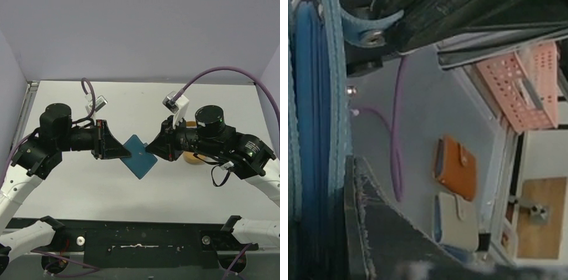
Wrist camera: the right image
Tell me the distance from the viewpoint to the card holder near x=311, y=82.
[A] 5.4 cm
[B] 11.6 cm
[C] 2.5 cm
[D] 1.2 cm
[B] 11.6 cm
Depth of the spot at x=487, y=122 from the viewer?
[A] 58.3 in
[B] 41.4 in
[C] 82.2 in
[B] 41.4 in
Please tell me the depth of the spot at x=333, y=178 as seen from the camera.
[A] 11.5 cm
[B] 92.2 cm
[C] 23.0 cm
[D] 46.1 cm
[A] 11.5 cm
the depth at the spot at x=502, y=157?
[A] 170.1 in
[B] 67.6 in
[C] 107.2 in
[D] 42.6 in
[D] 42.6 in
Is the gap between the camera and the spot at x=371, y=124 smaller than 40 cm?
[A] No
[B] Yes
[A] No
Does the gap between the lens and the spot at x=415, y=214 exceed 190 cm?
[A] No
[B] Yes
[A] No
